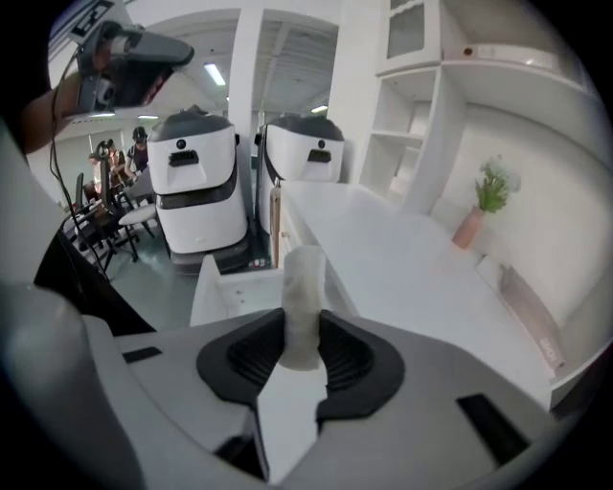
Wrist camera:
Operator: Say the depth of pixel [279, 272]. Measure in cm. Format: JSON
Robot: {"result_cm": 25.4}
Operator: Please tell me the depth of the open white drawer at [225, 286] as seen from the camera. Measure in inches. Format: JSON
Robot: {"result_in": 9.1}
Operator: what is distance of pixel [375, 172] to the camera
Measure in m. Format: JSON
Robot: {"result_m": 0.637}
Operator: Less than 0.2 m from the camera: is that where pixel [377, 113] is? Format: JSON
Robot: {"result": false}
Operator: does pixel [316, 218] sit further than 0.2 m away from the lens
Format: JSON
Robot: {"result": true}
